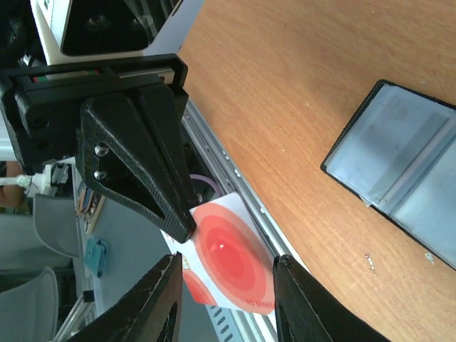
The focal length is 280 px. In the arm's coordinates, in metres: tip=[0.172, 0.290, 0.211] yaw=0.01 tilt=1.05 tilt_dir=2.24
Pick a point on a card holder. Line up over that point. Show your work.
Card holder: pixel (393, 154)
Going straight down, the gripper lands at: (265, 267)
Offset right in the image: about 0.007 m
Offset up in the image: about 0.087 m
Image right, in the arm's axes = (cos(yaw), sin(yaw)) = (cos(0.01), sin(0.01)) = (1.000, 0.010)
Image up, in the arm's axes = (-sin(yaw), cos(yaw)) = (-0.010, 1.000)
Move = offset right * image right + offset up * image up = 0.007 * (1.000, 0.010) + 0.087 * (-0.010, 1.000) = (0.006, 0.087) m
New position = tip + move = (0.172, 0.290) + (0.006, 0.087) = (0.178, 0.377) m
Distance to move = sqrt(0.006^2 + 0.087^2) = 0.087 m
Lined up to begin with (within 0.02 m)? 0.087 >= 0.02, so no
